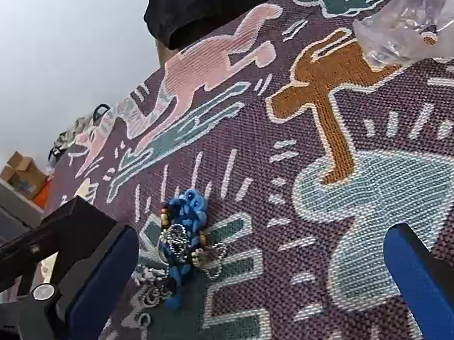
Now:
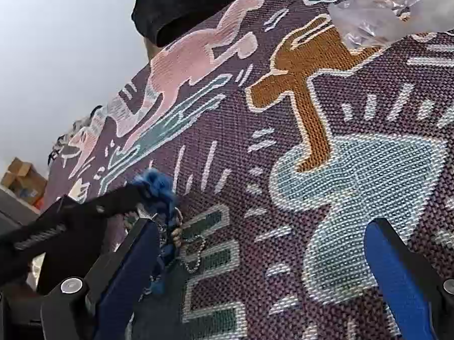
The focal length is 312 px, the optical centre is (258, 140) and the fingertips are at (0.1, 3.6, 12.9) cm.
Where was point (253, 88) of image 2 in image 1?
[273, 98]
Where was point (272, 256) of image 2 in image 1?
[297, 265]
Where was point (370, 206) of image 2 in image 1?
[392, 220]
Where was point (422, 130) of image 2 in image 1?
[442, 149]
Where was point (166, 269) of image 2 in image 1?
[183, 276]
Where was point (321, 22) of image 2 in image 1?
[341, 36]
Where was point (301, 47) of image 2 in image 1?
[322, 60]
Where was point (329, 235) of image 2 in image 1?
[353, 246]
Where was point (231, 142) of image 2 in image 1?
[252, 151]
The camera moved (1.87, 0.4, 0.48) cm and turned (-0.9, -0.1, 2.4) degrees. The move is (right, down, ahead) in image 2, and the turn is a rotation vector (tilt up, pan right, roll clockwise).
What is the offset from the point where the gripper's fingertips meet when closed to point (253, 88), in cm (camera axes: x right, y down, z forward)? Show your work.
In image 1: (273, 98)
Lens distortion: small
With the camera's turn undone = (273, 98) rotated by (0.9, 0.1, -2.4) degrees = (272, 92)
Disparity in x = 272 - 253 = 19 px
Pixels from centre = 272 - 258 = 14 px
Depth = (focal length · move right - pixels from centre · move ahead) / disparity = (312 · 1.87 - 14 · 0.48) / 19 = (583.44 - 6.72) / 19 = 576.72 / 19 = 30.4 cm
Right of the camera ≈ -0.5 cm
Down from the camera ≈ -5.2 cm
Offset = (right, down, depth) - fingertips = (-0.5, -5.2, 30.4) - (0.1, 3.6, 12.9) = (-0.6, -8.8, 17.5) cm
Would the fingertips close on that exact spot? no
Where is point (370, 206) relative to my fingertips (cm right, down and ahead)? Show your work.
In image 1: (392, 220)
Lens distortion: too large to triangulate
Depth by eye ≈ 15.7 cm
Right of the camera ≈ 6.0 cm
Down from the camera ≈ 3.5 cm
Offset = (right, down, depth) - fingertips = (6.0, 3.5, 15.7) - (0.1, 3.6, 12.9) = (5.9, -0.1, 2.8) cm
Would the fingertips close on that exact spot? no
